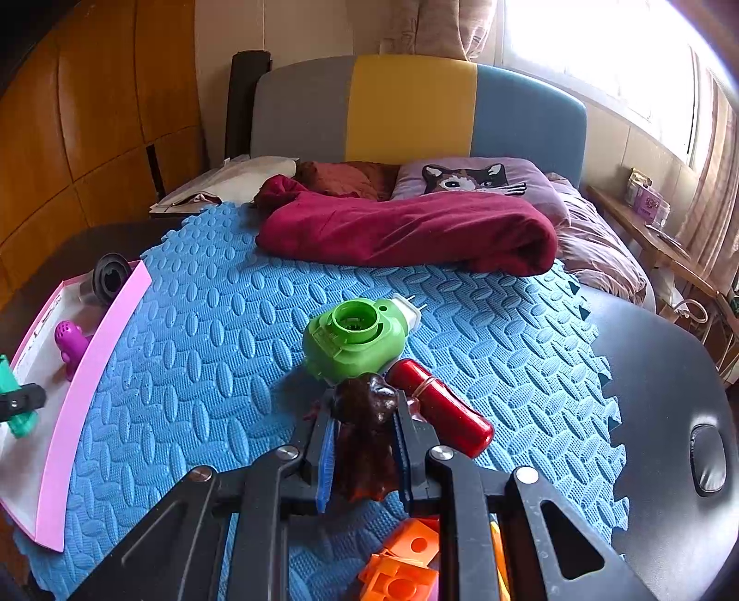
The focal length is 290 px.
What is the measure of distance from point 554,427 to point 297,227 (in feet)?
0.93

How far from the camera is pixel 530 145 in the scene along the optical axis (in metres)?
0.60

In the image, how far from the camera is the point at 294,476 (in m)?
0.07

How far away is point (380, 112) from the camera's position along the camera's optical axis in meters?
0.67

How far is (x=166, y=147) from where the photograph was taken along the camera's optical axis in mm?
854

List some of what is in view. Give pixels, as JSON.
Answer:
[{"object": "window", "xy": [600, 51]}]

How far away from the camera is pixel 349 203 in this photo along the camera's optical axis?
1.076 ft

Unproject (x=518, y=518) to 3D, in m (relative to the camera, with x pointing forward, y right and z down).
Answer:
(0.051, 0.040, 0.050)

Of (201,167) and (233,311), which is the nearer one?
(233,311)

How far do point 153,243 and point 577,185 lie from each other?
1076 millimetres

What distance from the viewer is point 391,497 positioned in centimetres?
13.1

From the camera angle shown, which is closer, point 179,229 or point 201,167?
point 179,229

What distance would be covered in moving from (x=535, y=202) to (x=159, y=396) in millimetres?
585

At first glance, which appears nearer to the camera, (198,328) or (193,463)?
(193,463)

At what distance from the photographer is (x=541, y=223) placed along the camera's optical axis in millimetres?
209

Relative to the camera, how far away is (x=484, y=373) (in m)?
0.19

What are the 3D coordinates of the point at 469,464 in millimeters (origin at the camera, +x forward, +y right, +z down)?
(70, 30, 41)

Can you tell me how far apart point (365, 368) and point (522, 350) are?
0.446 feet
